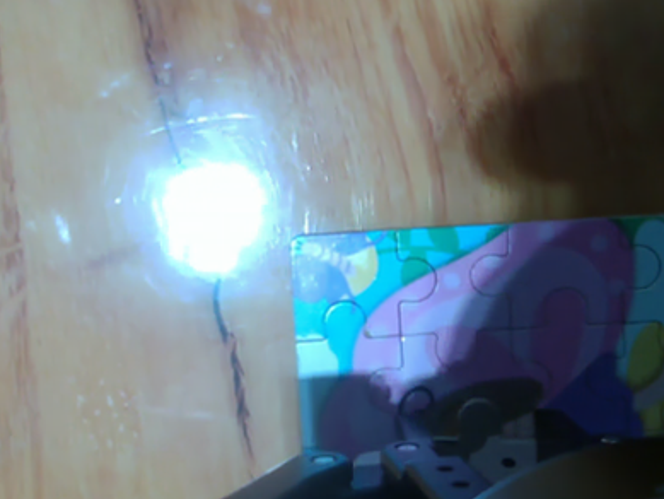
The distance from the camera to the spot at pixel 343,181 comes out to 8.5 inches.
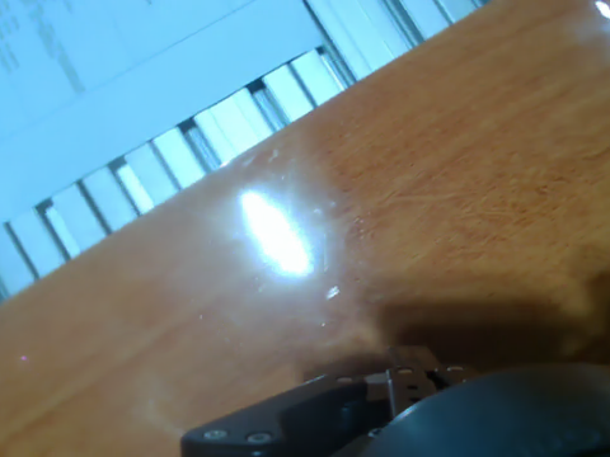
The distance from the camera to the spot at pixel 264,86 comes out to 13.0 inches.
